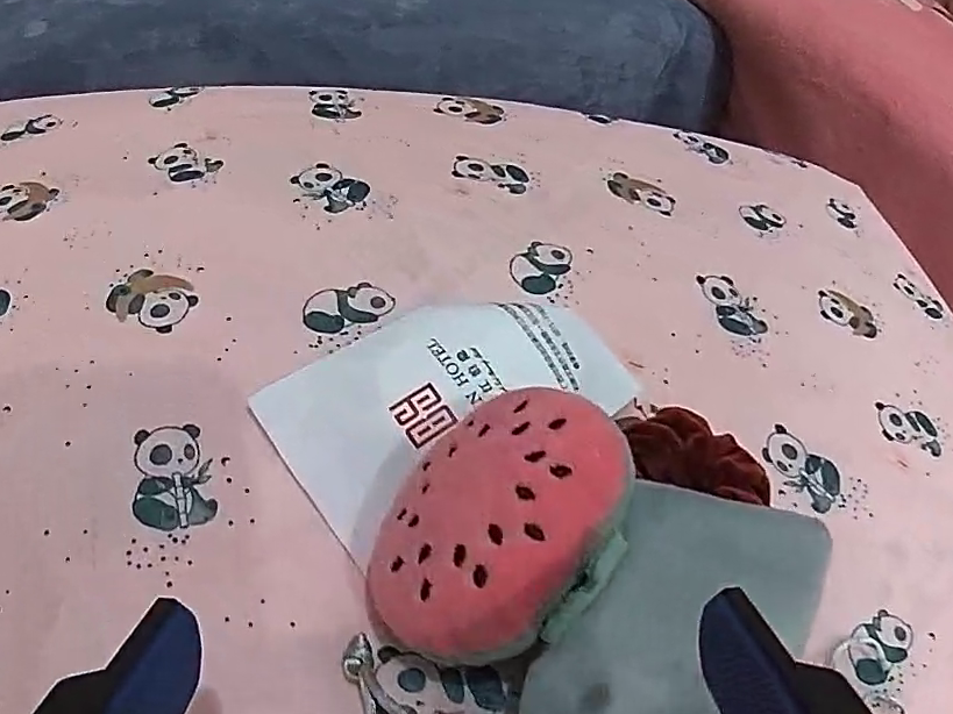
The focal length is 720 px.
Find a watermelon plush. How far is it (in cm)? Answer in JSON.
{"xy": [502, 522], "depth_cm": 15.7}
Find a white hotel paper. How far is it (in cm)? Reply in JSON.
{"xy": [372, 402], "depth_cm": 21.3}
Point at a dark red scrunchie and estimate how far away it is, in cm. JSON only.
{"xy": [697, 447], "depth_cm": 19.7}
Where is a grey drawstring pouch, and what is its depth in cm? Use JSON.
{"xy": [662, 670], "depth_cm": 15.8}
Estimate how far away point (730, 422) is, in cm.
24.5
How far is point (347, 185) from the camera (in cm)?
29.4
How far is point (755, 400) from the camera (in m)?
0.255
